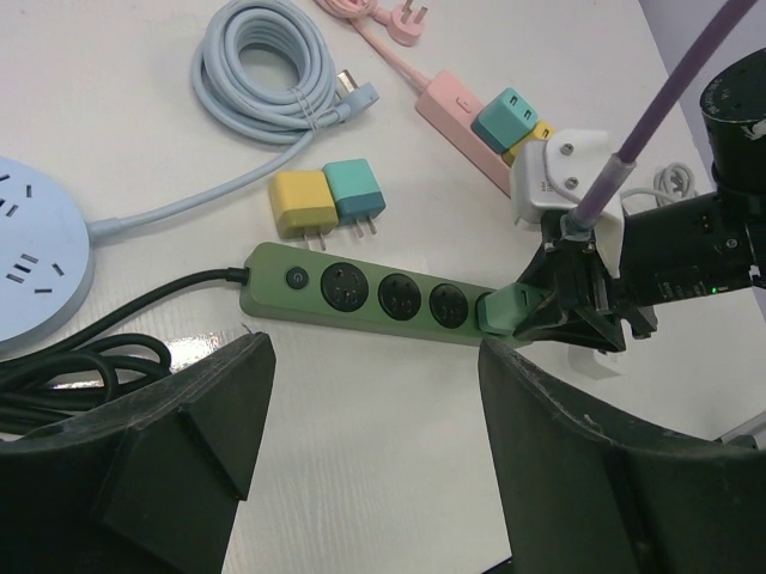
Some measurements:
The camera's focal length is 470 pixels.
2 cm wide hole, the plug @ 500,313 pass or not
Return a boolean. false
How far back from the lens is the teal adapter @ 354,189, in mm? 364 mm
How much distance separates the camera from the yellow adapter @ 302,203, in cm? 33.9 cm
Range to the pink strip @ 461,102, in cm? 45.1 cm
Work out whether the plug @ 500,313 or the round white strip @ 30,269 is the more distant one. the plug
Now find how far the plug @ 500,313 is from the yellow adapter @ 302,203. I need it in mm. 171 mm
